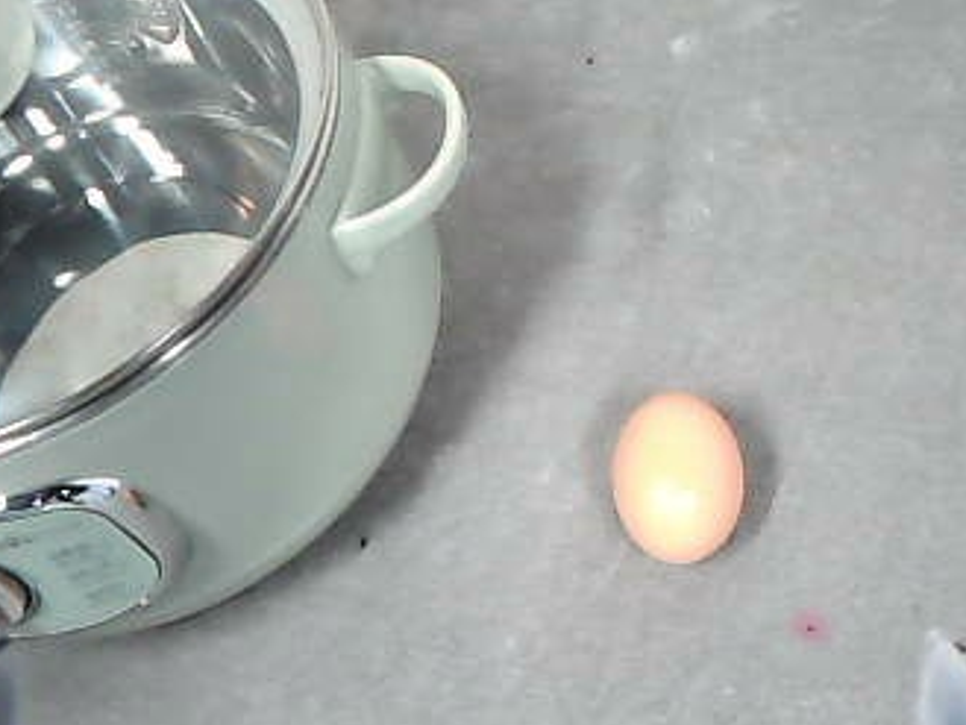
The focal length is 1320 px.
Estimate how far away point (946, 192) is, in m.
0.488
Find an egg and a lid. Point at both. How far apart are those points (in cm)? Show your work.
Egg: pixel (682, 474), depth: about 41.7 cm
Lid: pixel (142, 101), depth: about 48.0 cm
Gap across the image: about 22.9 cm
Depth gap = 48.0 - 41.7 = 6.3 cm
Distance = sqrt(gap across the image^2 + depth gap^2) = sqrt(22.9^2 + 6.3^2) = 23.8 cm
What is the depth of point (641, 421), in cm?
43.3
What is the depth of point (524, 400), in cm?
48.5
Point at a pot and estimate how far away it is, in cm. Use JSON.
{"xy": [277, 406], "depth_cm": 39.7}
